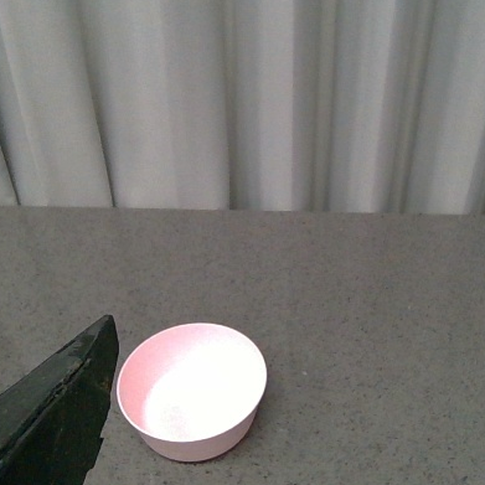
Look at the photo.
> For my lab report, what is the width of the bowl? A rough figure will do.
The physical width of the bowl comes out to 0.12 meters.
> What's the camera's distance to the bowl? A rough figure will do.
The bowl lies at roughly 0.45 meters from the camera.
